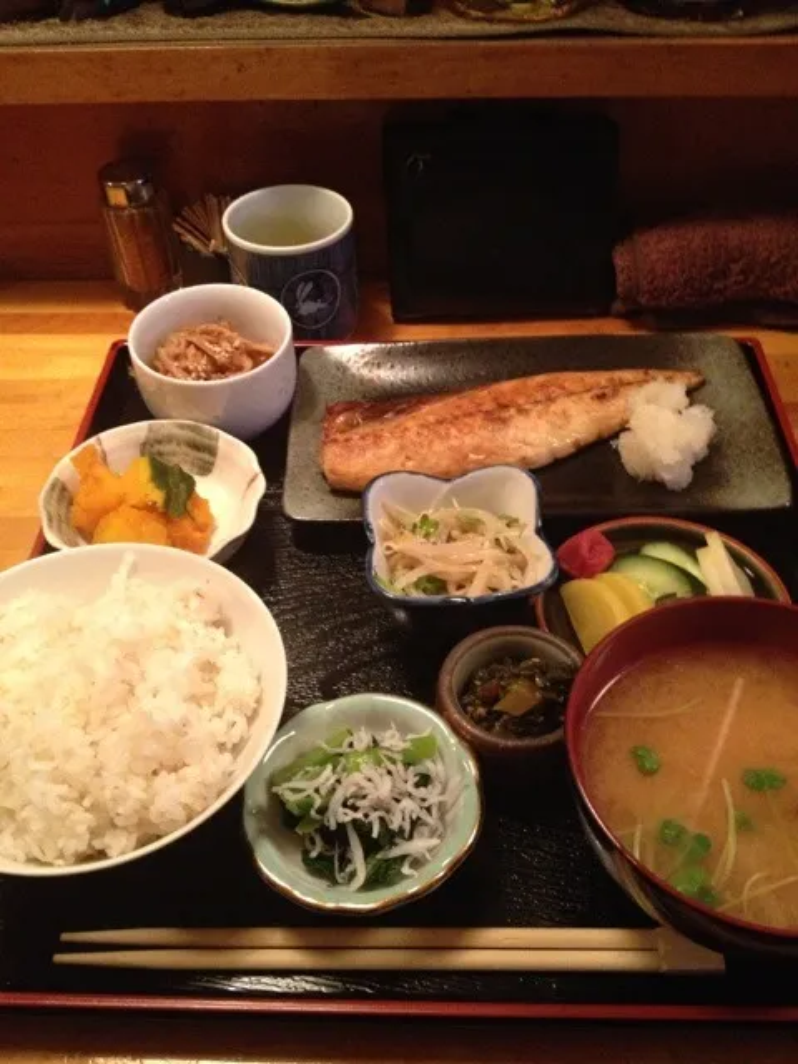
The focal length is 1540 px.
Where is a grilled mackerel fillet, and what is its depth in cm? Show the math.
Location: (481, 426)
Edge pixels: (321, 453), (700, 383)
Span in the image = sqrt((700 - 321)**2 + (453 - 383)**2) = 385 px
Physical span ~ 16.8 cm
Distance from the camera = focal length * physical span / span in the image = 1540 * 16.8 / 385 = 67.2 cm
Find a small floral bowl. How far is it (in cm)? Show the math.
Location: (286, 842)
Edge pixels: (255, 857), (467, 750)
Span in the image = sqrt((467 - 255)**2 + (857 - 750)**2) = 237 px
Physical span ~ 8.0 cm
Distance from the camera = focal length * physical span / span in the image = 1540 * 8.0 / 237 = 52.0 cm
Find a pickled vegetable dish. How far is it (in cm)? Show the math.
Location: (639, 579)
Edge pixels: (561, 591), (738, 566)
Span in the image = sqrt((738 - 561)**2 + (591 - 566)**2) = 179 px
Physical span ~ 6.9 cm
Distance from the camera = focal length * physical span / span in the image = 1540 * 6.9 / 179 = 59.4 cm
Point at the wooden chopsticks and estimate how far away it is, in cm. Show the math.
Location: (388, 948)
Edge pixels: (59, 953), (722, 958)
Span in the image = sqrt((722 - 59)**2 + (958 - 953)**2) = 663 px
Physical span ~ 22.0 cm
Distance from the camera = focal length * physical span / span in the image = 1540 * 22.0 / 663 = 51.1 cm
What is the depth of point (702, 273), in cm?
74.5
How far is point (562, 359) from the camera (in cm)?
72.7
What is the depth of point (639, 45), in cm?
67.5
